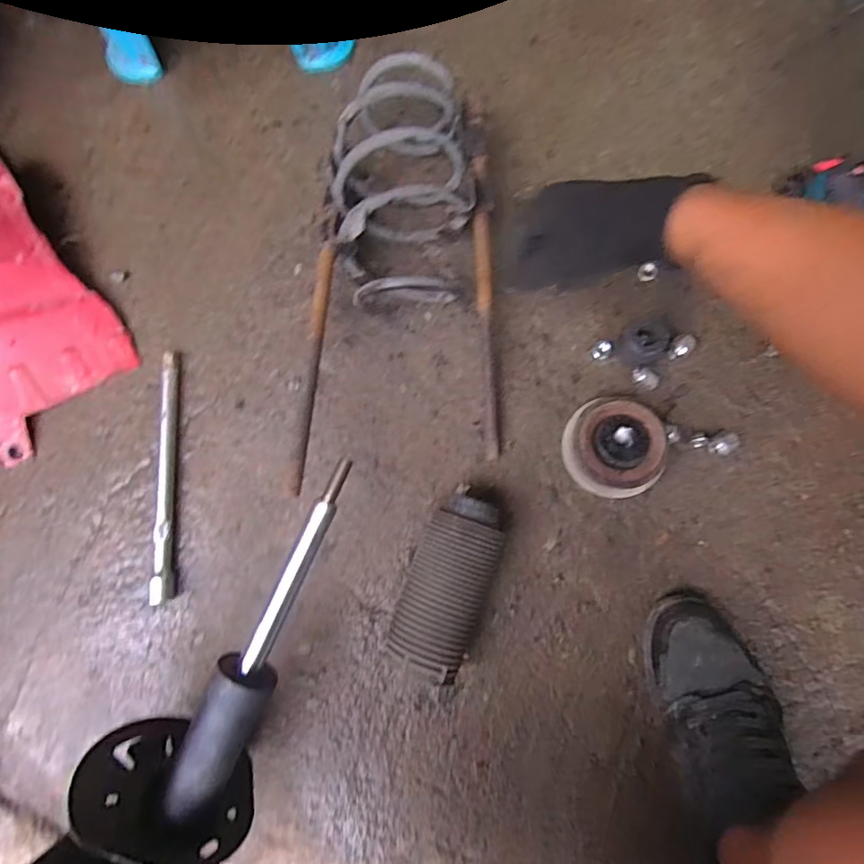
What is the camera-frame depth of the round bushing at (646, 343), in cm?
53.8
